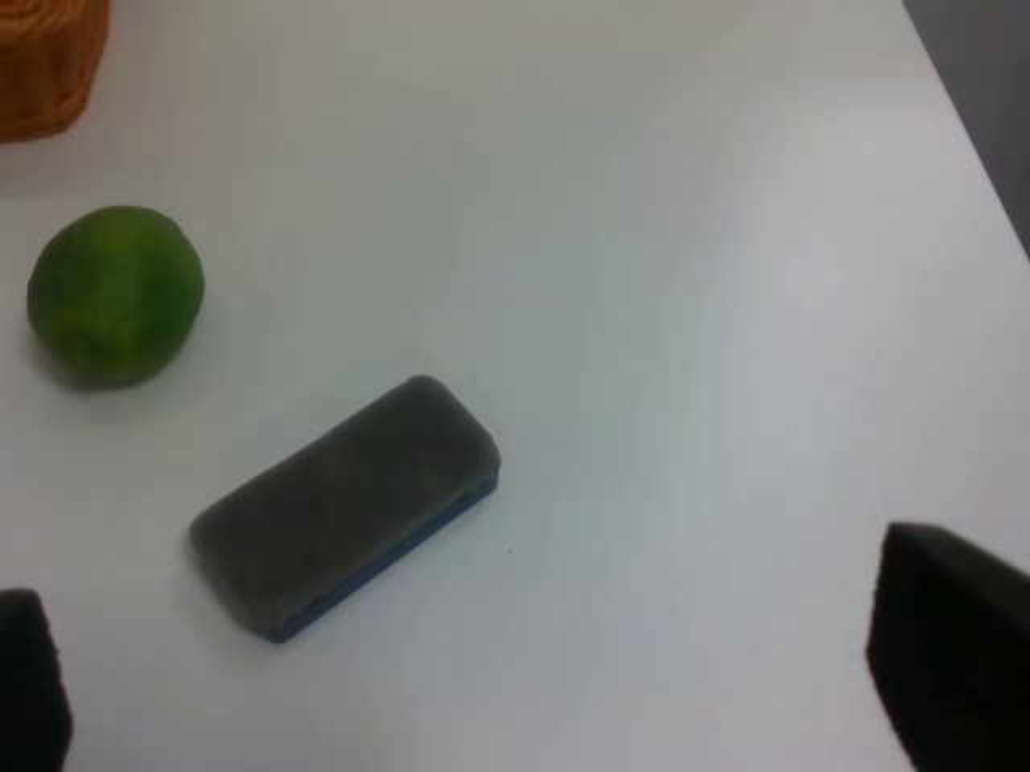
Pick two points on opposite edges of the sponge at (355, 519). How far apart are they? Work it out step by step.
Physical size ≈ 4.6 cm
Endpoints: (304, 449), (389, 565)
Apparent size = √((389 - 304)² + (565 - 449)²) = 144 px
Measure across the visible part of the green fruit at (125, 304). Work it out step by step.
Physical size ≈ 5.2 cm
Endpoints: (64, 230), (170, 359)
Apparent size = √((170 - 64)² + (359 - 230)²) = 167 px
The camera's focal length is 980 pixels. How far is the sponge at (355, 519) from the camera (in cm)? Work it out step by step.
Distance = focal length · physical size / apparent size = 980 · 4.6 / 144 = 31.3 cm
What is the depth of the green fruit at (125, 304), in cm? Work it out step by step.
Distance = focal length · physical size / apparent size = 980 · 5.2 / 167 = 30.5 cm
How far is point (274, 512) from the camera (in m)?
0.307
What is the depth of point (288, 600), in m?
0.298
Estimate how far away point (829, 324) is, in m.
0.387
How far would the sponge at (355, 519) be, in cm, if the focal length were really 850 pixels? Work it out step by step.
Distance = focal length · physical size / apparent size = 850 · 4.6 / 144 = 27.2 cm
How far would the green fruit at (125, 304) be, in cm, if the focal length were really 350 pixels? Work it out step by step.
Distance = focal length · physical size / apparent size = 350 · 5.2 / 167 = 10.9 cm
